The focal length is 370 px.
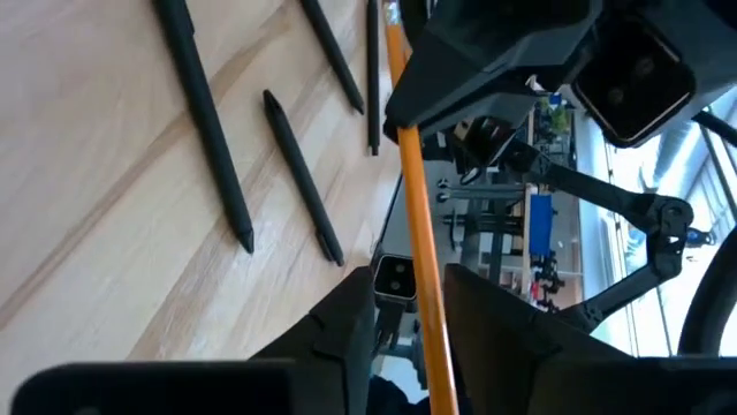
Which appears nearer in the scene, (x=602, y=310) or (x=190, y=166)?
(x=190, y=166)

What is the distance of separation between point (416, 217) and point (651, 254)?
2.042ft

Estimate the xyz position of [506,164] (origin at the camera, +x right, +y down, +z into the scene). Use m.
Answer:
(0.264, -0.093, 0.730)

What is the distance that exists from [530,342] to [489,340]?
12 millimetres

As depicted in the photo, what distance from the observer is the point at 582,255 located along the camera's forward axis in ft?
13.02

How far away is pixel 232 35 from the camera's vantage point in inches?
7.23

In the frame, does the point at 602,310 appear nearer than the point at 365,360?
No

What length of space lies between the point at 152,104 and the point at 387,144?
26.6 cm

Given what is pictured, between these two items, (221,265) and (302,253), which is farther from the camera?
(302,253)

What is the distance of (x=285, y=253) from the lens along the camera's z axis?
0.766 feet

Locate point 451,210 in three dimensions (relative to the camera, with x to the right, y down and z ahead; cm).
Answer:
(84.0, -1.2, 389.6)

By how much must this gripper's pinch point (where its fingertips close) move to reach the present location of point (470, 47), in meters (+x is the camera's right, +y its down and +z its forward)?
(0.027, -0.081, 0.030)

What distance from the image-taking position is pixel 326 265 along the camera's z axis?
0.28 metres

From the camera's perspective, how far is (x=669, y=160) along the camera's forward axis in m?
4.03

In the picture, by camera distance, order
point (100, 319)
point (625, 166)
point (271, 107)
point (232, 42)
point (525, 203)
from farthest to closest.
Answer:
point (625, 166), point (525, 203), point (271, 107), point (232, 42), point (100, 319)

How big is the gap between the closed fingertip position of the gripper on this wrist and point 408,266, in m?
0.24

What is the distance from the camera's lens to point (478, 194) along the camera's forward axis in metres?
3.87

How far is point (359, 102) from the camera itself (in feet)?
1.01

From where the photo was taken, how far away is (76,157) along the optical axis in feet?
0.40

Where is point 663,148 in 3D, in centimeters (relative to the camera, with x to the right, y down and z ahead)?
(321.0, -69.5, 404.8)

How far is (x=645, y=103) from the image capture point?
6.37 inches

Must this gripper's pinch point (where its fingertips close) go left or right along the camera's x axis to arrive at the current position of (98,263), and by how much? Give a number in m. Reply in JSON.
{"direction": "left", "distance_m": 0.106}

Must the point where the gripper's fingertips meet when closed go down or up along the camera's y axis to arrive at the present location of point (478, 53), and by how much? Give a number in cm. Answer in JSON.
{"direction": "up", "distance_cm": 7.8}

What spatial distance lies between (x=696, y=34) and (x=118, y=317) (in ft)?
0.82

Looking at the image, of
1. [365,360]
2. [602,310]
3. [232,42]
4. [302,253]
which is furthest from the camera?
[602,310]

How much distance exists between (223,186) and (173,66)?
56 mm

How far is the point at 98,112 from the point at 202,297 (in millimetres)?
89
